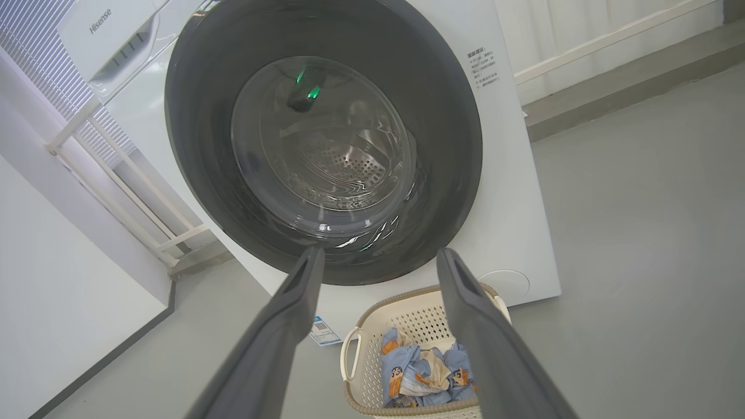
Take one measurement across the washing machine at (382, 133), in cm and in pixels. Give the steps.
Actual size ~ 60.9 cm
Endpoints: (166, 180), (519, 105)
Apparent size = sqrt((519 - 166)**2 + (180 - 105)**2) = 361 px
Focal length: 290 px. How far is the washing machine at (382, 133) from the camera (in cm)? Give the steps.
Depth = focal length * actual size / apparent size = 290 * 60.9 / 361 = 48.9 cm
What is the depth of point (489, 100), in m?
0.386
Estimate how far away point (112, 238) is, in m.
1.544
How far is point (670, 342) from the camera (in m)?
0.434
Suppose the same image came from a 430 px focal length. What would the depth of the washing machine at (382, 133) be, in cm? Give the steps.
Depth = focal length * actual size / apparent size = 430 * 60.9 / 361 = 72.5 cm
